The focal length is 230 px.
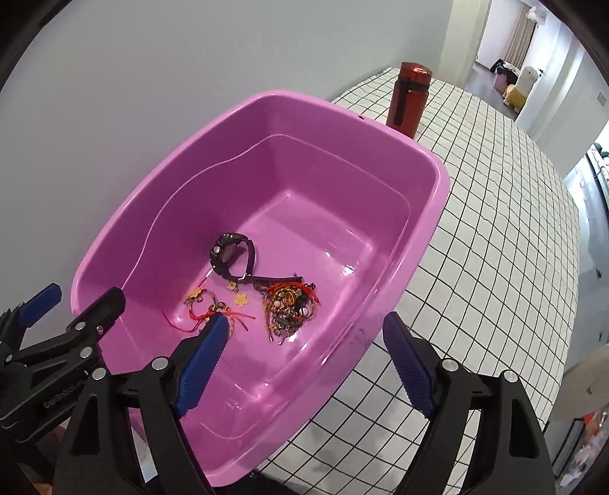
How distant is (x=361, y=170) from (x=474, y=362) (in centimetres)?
33.7

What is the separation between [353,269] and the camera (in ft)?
1.109

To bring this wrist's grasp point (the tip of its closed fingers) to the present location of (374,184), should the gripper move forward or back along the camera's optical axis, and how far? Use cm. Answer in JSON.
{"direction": "forward", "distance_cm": 13.0}

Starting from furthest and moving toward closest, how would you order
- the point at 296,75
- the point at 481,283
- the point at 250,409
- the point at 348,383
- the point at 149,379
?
the point at 296,75
the point at 481,283
the point at 348,383
the point at 250,409
the point at 149,379

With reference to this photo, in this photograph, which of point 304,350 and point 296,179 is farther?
point 296,179

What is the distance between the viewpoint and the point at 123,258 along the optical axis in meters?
0.203

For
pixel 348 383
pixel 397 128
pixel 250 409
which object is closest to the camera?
pixel 250 409

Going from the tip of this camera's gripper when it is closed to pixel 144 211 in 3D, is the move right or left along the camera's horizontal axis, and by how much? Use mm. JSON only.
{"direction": "left", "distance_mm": 173}

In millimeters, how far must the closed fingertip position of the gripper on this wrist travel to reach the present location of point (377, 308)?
44

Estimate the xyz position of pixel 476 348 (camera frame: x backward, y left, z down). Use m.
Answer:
(-0.284, -0.275, 0.142)

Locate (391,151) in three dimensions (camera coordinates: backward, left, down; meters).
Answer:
(-0.210, -0.087, -0.111)

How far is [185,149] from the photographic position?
204 mm

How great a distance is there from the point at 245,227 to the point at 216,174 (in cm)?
11.7

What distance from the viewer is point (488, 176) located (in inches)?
16.09

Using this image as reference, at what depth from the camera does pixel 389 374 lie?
284 millimetres

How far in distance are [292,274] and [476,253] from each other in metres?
0.330

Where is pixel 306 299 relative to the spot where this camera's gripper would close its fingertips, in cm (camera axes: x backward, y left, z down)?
(-18.8, -0.1, 1.8)

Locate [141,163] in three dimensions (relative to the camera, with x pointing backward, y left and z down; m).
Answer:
(-0.247, 0.229, -0.135)

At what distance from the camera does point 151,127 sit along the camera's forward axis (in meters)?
0.226

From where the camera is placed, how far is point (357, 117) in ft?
0.675

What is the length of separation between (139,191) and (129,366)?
0.174m

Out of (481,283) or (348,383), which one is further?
(481,283)

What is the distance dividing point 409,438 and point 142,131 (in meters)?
0.568

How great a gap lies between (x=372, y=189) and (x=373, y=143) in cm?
6.3

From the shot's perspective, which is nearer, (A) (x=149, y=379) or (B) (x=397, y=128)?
(A) (x=149, y=379)

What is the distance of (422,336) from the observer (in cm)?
30.0

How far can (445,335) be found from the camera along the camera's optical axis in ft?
0.974
